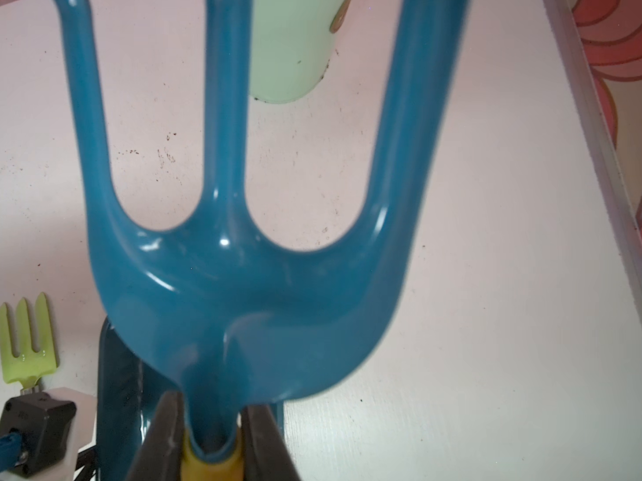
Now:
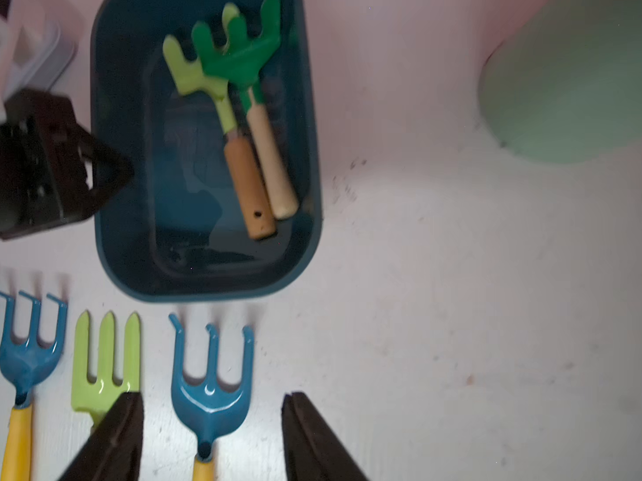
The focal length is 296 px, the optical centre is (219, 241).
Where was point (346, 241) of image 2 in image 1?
[177, 192]
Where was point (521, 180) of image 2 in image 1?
[276, 118]
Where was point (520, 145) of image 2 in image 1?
[264, 95]
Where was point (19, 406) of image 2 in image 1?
out of view
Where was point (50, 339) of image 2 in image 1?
out of view
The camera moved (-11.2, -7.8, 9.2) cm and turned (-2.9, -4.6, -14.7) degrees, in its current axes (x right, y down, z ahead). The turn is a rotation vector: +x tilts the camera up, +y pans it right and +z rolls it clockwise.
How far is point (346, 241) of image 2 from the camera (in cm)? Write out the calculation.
Match in image 1: (177, 192)
Lens distortion: small
Corrected for the turn = (177, 192) rotated by (2.9, 4.6, 14.7) degrees = (216, 171)
Disparity in x = 216 − 346 = -130 px
Pixels from centre = 216 − 219 = -3 px
Depth = (focal length × move right − pixels from centre × move ahead) / disparity = (296 × (-11.2) − (-3) × 9.2) / (-130) = (-3315.2 − (-27.6)) / (-130) = -3287.6 / (-130) = 25.3 cm
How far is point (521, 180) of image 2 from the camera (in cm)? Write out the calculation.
Match in image 1: (276, 118)
Lens distortion: small, but non-square pixels can throw off triangulation
Depth ≈ 23.1 cm
